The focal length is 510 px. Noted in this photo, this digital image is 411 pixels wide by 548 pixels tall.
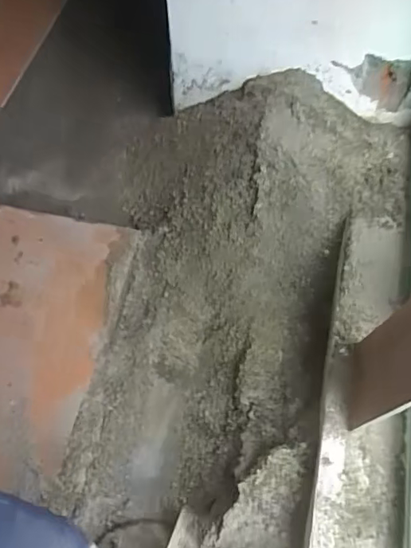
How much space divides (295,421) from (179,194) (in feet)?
2.200

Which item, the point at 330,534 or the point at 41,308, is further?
the point at 41,308

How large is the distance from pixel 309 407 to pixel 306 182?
21.50 inches

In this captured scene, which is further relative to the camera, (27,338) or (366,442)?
(27,338)

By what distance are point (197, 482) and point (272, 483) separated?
20.1 centimetres

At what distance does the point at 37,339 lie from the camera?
1.282 metres

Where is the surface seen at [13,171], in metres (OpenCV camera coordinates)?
(-0.606, -0.321, 1.616)

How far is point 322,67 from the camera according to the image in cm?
129.6

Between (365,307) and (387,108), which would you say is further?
(387,108)

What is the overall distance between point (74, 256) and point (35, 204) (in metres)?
0.306

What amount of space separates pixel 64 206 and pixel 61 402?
0.609m

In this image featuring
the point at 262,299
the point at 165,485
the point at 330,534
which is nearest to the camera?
the point at 330,534

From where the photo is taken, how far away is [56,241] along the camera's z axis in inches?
54.79

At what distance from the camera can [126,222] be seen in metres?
1.495

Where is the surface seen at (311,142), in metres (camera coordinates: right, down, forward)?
(0.265, -0.328, 1.269)

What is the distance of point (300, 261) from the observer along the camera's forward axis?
4.245 ft

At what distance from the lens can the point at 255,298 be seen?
127.5cm

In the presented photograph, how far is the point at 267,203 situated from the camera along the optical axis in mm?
1251

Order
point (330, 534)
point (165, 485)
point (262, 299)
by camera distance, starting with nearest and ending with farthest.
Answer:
point (330, 534), point (165, 485), point (262, 299)

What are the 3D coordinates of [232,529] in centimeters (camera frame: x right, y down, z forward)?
(5.4, 50.6, 98.9)

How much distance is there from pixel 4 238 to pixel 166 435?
0.687m

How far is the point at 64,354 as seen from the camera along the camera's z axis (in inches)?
49.22

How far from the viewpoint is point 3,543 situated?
60.0cm
